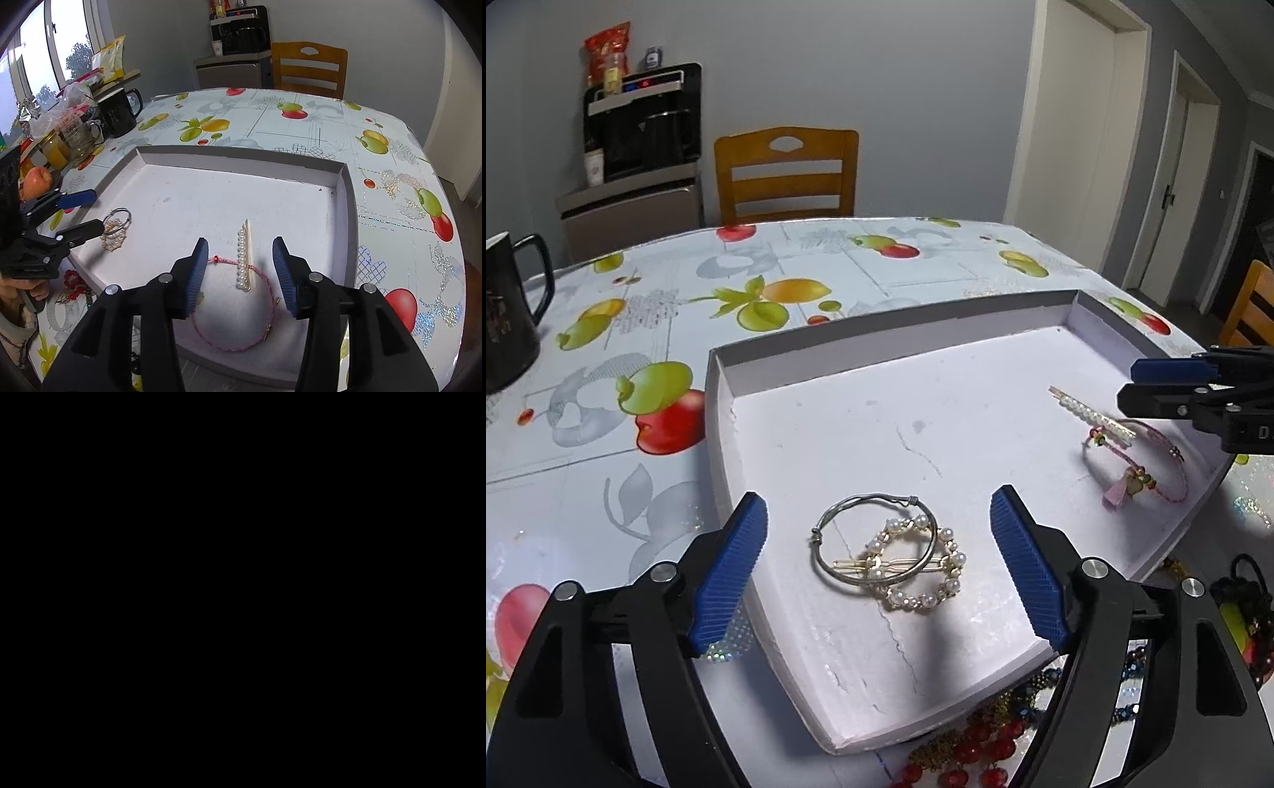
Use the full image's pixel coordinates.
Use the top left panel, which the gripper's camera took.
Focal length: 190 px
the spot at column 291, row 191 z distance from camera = 19.3 centimeters
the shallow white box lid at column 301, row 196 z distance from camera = 18.6 centimeters
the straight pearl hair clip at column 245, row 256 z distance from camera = 15.3 centimeters
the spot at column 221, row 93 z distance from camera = 46.2 centimeters
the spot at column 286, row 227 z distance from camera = 16.7 centimeters
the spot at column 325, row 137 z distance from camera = 26.5 centimeters
